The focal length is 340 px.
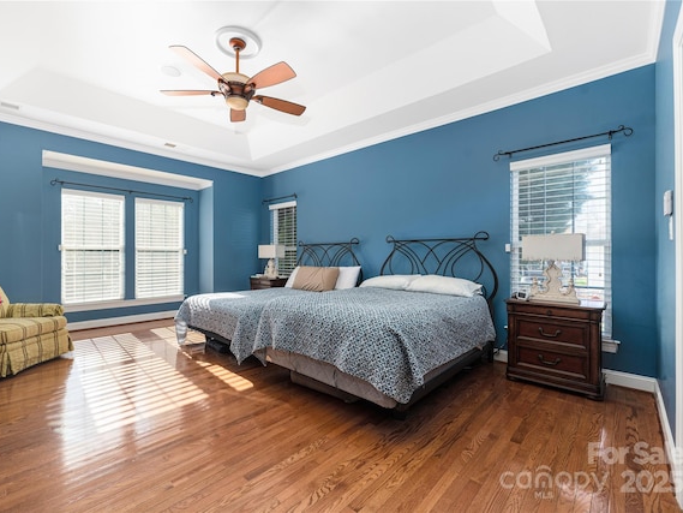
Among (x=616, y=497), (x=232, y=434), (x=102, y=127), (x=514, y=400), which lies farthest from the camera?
(x=102, y=127)

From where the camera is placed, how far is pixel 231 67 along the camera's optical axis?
328cm

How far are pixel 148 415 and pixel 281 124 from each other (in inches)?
152

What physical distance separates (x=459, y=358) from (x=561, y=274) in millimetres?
1161

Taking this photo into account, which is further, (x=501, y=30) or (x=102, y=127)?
(x=102, y=127)

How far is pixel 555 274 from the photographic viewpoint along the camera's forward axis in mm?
2971

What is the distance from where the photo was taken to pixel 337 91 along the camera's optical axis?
3.88 meters

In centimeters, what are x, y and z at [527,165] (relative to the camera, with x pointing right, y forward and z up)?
(182, 339, 89)

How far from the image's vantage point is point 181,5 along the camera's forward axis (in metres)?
2.45

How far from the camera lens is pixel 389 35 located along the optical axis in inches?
113

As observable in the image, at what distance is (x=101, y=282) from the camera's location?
508cm

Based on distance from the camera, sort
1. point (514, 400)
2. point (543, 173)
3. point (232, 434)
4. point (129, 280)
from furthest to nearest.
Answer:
point (129, 280), point (543, 173), point (514, 400), point (232, 434)

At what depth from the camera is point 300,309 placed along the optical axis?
2633mm

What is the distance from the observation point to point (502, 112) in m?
3.60

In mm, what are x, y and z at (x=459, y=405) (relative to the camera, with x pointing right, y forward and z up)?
(859, 2523, -1095)

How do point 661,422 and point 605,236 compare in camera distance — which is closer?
point 661,422

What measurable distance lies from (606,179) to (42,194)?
6.35 m

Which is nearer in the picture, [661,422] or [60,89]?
[661,422]

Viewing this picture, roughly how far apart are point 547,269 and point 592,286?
47cm

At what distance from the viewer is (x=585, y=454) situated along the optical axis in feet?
6.30

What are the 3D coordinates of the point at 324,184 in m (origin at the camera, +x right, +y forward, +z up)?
(-0.28, 5.38, 1.15)

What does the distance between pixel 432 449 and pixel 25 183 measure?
5111 mm

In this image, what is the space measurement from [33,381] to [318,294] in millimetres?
2631
